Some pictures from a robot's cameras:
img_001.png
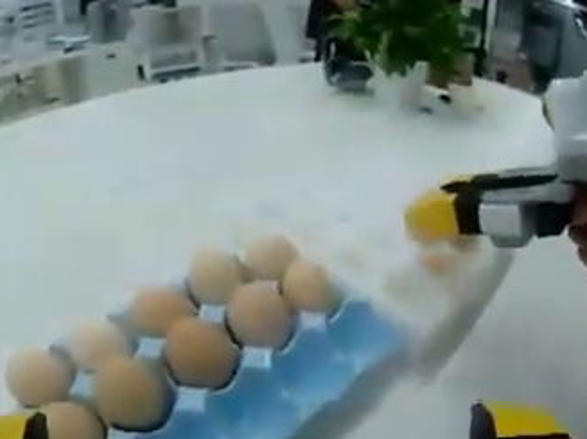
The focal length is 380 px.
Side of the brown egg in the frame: left.
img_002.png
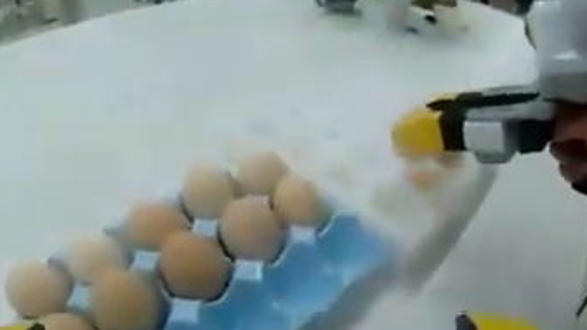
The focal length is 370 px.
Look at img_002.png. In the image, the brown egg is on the left.
